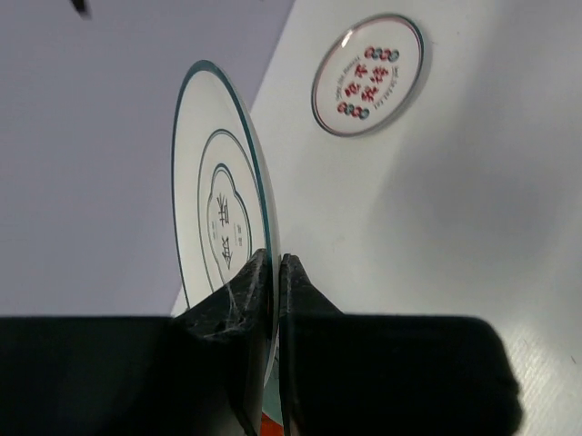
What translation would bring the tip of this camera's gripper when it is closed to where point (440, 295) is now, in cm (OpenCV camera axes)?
(16.7, 6.3, 23.3)

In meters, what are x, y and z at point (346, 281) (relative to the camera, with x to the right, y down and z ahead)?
(0.073, 0.078, 0.465)

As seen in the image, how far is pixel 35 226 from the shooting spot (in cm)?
53.2

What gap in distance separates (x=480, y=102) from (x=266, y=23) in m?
0.427

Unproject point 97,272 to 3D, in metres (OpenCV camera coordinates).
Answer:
(-0.335, 0.088, 0.615)

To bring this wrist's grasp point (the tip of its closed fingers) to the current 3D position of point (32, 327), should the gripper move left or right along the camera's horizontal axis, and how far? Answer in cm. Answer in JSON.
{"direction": "left", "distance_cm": 1.9}

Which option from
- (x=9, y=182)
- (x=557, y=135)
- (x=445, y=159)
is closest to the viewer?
(x=557, y=135)

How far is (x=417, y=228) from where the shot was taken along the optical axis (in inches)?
16.34

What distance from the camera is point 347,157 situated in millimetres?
505

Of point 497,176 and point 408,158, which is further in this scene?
point 408,158

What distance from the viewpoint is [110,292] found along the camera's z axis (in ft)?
2.110

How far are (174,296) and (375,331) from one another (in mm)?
757

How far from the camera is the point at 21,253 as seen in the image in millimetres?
532

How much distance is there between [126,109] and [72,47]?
0.341 feet

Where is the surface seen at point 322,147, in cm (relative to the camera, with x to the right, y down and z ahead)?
(4.7, -11.2, 54.1)

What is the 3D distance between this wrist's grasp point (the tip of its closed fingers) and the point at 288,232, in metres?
0.403

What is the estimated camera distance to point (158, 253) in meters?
0.677

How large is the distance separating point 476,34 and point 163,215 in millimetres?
554

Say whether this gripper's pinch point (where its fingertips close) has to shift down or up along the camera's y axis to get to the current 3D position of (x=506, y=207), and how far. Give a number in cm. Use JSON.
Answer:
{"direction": "up", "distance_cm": 3.0}

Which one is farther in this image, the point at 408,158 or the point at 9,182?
the point at 9,182

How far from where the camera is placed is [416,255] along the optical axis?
0.409 m

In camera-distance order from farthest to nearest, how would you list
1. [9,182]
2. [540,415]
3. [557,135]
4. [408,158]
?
1. [9,182]
2. [408,158]
3. [557,135]
4. [540,415]

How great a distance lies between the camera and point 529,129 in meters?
0.356

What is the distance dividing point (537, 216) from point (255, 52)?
0.535 meters

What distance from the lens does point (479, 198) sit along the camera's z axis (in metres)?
0.375

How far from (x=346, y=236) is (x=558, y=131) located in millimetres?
255

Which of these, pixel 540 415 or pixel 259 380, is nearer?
pixel 259 380
